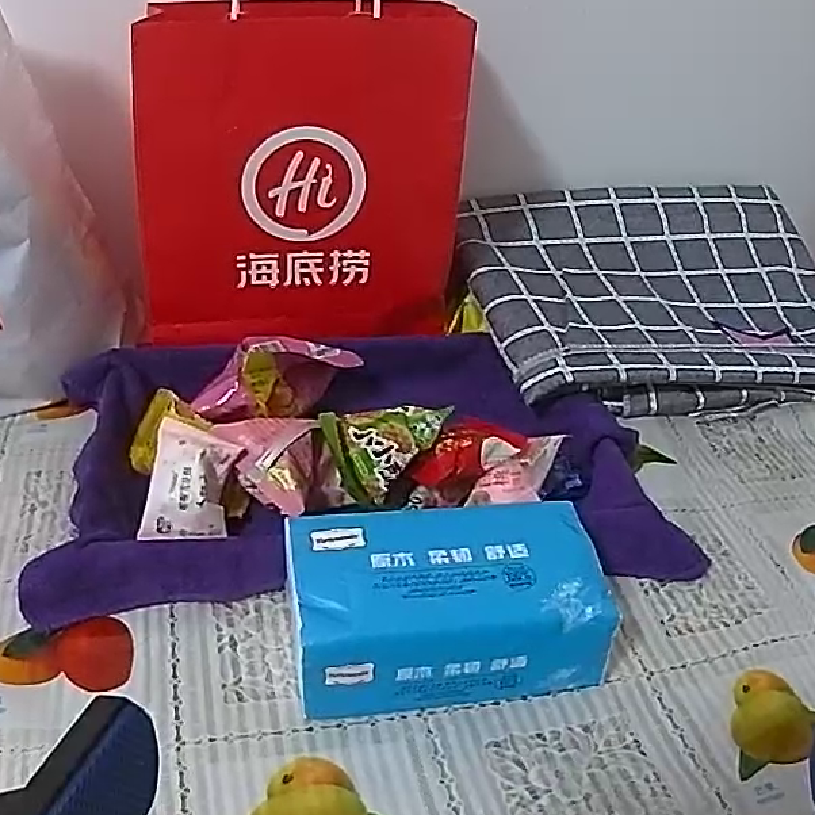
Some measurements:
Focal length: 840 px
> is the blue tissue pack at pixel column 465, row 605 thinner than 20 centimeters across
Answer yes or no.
Yes.
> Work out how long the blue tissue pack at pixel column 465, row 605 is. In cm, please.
15.1 centimeters.
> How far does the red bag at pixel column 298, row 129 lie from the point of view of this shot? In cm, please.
50.5 centimeters.
